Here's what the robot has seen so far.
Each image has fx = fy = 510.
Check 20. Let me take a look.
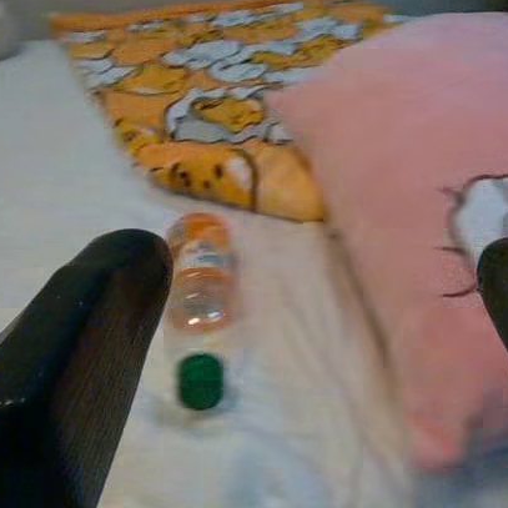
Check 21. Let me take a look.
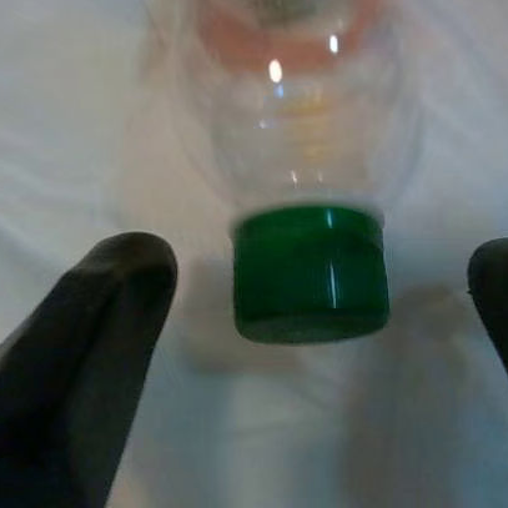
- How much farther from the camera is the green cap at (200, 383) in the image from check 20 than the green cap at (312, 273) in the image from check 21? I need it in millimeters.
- 198 mm.
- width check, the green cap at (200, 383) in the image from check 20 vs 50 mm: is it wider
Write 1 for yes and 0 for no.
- 0
